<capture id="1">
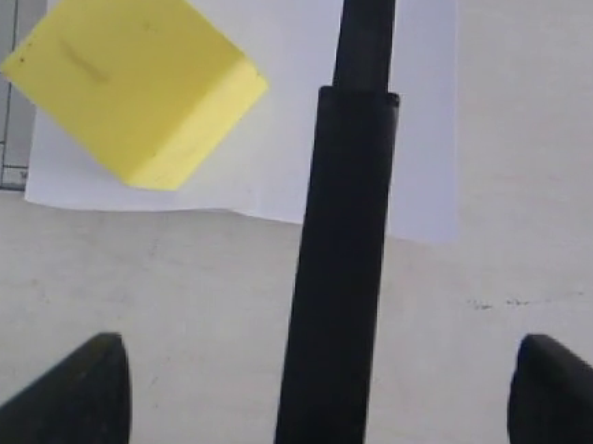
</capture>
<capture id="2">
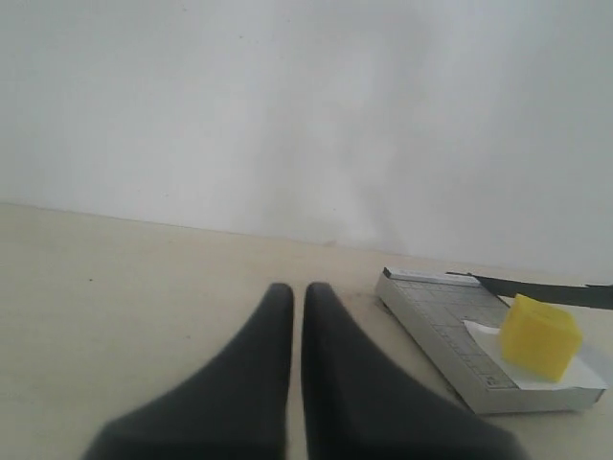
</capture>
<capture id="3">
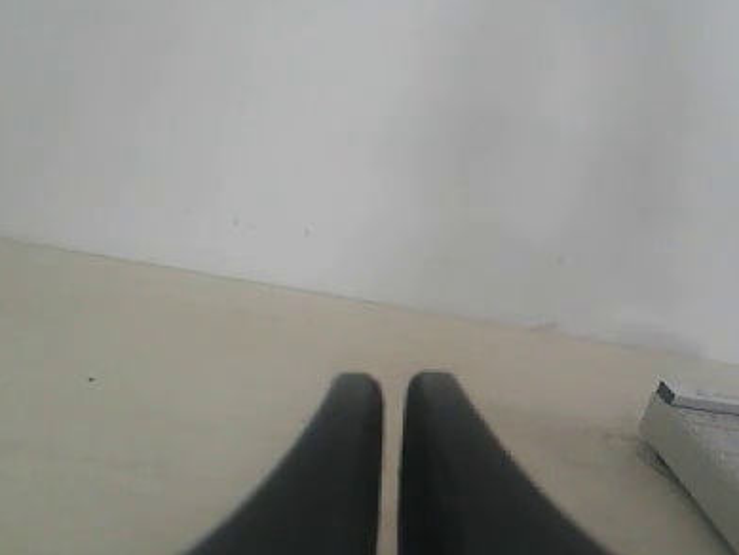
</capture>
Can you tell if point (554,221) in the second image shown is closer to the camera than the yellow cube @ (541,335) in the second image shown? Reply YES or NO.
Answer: NO
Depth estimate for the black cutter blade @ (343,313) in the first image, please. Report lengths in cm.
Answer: 14.4
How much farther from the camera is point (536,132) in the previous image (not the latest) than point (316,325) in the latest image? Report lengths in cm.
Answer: 14.4
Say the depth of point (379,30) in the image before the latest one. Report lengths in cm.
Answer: 65.4
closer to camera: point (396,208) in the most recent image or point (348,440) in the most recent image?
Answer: point (348,440) in the most recent image
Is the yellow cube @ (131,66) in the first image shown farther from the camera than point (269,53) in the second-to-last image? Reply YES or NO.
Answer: NO
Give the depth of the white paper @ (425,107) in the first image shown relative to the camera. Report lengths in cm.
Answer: 27.6
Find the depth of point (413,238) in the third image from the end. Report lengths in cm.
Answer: 26.9
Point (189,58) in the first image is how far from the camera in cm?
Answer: 22.4
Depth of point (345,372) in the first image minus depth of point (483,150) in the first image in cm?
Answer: -17.0
